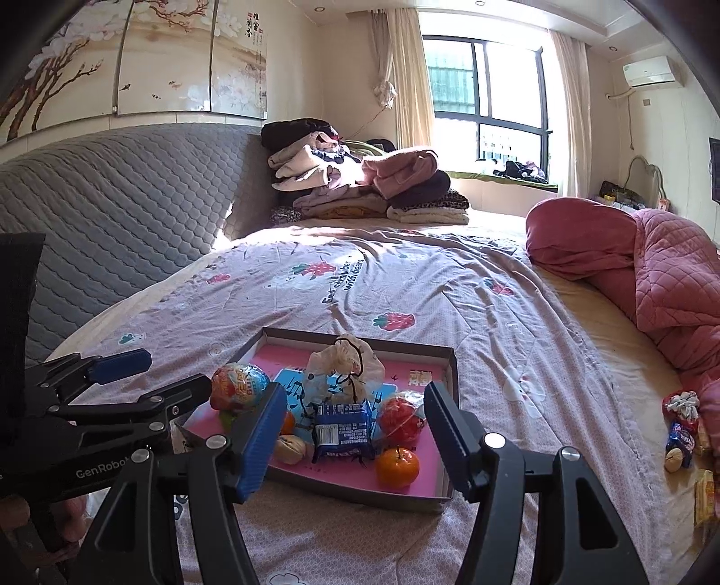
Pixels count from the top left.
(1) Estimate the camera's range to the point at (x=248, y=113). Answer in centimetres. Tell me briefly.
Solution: The point at (x=248, y=113) is at a depth of 132.0 centimetres.
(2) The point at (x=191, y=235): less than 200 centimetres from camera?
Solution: yes
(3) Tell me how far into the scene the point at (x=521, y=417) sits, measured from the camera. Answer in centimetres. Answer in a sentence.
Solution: Measured from the camera, the point at (x=521, y=417) is 26.7 centimetres away.
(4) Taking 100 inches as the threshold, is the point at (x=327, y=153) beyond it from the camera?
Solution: no
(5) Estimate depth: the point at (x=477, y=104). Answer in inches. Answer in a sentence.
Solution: The z-distance from the camera to the point at (x=477, y=104) is 93.3 inches.
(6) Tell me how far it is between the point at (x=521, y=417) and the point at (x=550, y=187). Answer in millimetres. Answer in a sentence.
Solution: The actual distance between the point at (x=521, y=417) and the point at (x=550, y=187) is close to 2921 millimetres.
